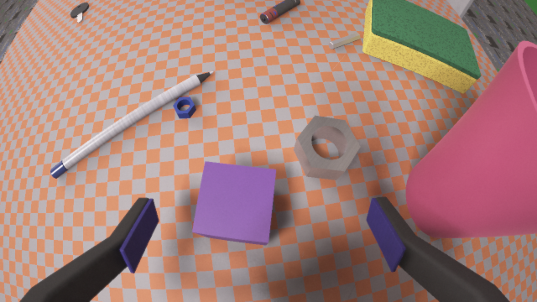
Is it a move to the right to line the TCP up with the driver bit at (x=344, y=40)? Yes.
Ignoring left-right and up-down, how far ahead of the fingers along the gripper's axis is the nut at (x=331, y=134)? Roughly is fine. It's 5 cm.
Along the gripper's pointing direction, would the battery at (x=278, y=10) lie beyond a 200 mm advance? No.
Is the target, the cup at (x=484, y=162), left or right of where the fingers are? Right, judging by the image.
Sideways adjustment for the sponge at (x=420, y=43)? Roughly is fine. Roughly 12 cm right for the sponge at (x=420, y=43).
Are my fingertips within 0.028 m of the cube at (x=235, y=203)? Yes.
